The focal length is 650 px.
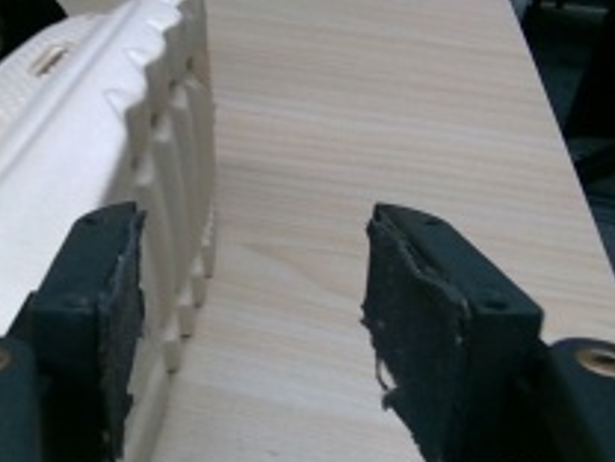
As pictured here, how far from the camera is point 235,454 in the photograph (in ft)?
0.63

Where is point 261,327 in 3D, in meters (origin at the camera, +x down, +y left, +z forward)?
(0.034, 0.017, 0.231)

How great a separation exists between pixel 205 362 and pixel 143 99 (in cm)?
10.7

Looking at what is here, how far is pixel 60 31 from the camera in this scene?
0.549 ft

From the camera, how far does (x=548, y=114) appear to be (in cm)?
37.5

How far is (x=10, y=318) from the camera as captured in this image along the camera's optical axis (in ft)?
0.32

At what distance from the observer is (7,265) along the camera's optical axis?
0.350ft

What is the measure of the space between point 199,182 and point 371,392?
89 millimetres

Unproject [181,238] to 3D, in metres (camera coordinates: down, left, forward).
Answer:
(0.002, 0.038, 0.191)

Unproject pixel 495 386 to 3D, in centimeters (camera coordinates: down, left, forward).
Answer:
(1.8, -2.1, 7.9)

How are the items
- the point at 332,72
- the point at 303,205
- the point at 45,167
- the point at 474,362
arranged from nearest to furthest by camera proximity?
the point at 474,362 < the point at 45,167 < the point at 303,205 < the point at 332,72

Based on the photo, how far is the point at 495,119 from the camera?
364 mm

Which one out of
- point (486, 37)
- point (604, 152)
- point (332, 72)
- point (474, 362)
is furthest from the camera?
point (604, 152)

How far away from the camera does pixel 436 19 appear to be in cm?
46.0

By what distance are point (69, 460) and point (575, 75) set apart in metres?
1.94

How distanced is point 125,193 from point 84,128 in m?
0.02

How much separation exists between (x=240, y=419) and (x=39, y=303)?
0.14 meters

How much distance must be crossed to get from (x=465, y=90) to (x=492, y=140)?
52mm

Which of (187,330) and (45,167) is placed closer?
(45,167)

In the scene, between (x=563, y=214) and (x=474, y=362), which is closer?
(x=474, y=362)

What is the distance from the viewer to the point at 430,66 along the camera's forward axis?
40.2cm

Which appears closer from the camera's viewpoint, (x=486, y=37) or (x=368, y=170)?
(x=368, y=170)

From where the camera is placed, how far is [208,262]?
23.3 centimetres
